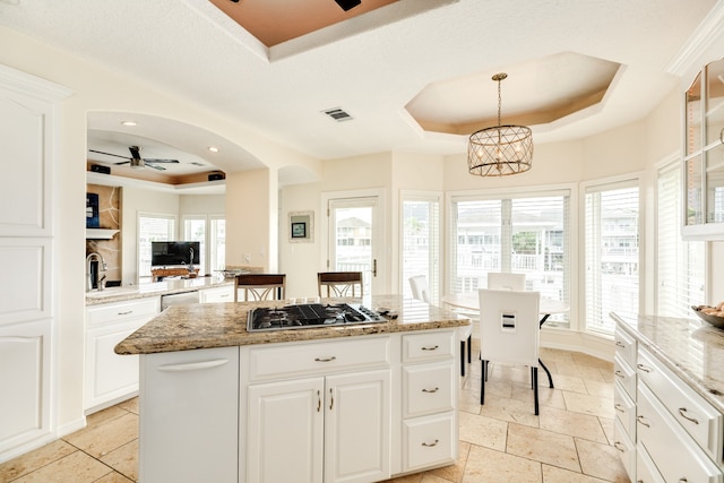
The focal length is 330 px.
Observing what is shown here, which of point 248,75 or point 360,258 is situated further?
point 360,258

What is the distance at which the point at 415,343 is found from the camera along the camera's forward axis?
5.93ft

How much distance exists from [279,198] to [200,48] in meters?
3.84

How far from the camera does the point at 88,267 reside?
2830 millimetres

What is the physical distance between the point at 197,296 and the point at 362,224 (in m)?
2.45

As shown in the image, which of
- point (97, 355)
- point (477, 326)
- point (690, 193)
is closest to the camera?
point (690, 193)

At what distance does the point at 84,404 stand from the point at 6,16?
101 inches

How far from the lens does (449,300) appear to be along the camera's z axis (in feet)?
11.5

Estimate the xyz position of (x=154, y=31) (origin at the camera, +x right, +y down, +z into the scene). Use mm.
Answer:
(-1286, -1303, 2029)

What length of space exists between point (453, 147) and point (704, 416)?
12.7 feet

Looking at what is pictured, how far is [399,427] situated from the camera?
1777 mm

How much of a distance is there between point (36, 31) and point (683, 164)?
4.03m

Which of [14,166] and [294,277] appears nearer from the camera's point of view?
[14,166]

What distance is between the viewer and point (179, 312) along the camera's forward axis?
1986 millimetres

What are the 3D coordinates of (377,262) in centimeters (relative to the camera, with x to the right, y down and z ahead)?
(22, 31, 475)

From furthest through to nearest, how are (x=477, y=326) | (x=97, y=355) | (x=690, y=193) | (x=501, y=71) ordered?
(x=477, y=326) → (x=501, y=71) → (x=97, y=355) → (x=690, y=193)

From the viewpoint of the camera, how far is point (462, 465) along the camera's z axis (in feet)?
6.53

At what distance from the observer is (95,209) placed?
655 centimetres

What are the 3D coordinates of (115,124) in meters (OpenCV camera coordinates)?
(-2.18, -1.03, 2.90)

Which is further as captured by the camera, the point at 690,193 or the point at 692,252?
the point at 692,252

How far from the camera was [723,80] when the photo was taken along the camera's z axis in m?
1.60

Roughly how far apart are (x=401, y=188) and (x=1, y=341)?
408 cm

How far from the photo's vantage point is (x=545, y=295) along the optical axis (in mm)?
4293
